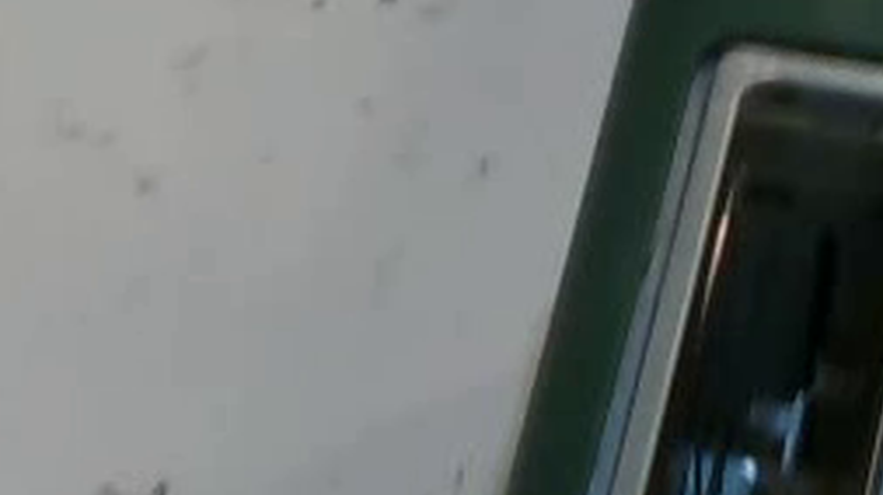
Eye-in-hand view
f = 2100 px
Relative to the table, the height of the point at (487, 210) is 0.0 cm.
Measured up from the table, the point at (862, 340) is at 8.1 cm.
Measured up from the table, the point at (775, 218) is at 11.7 cm.
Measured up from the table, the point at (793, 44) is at 15.6 cm.
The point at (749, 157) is 13.6 cm above the table.
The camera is 44.6 cm above the table.
